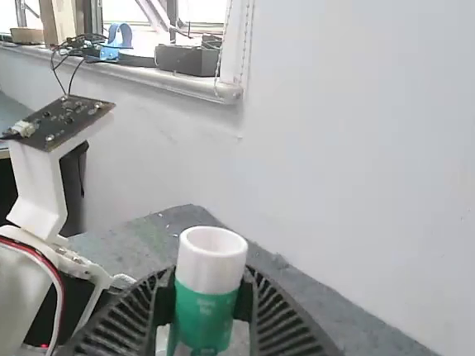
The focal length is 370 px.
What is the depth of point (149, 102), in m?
0.812
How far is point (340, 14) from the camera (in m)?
0.454
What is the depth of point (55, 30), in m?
1.144
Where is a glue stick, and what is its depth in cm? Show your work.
Pixel: (204, 314)
Endpoints: (174, 309), (233, 316)
Span in the image = sqrt((233 - 174)^2 + (316 - 309)^2) = 59 px
True span: about 1.8 cm
Distance from the camera = focal length * true span / span in the image = 370 * 1.8 / 59 = 11.3 cm
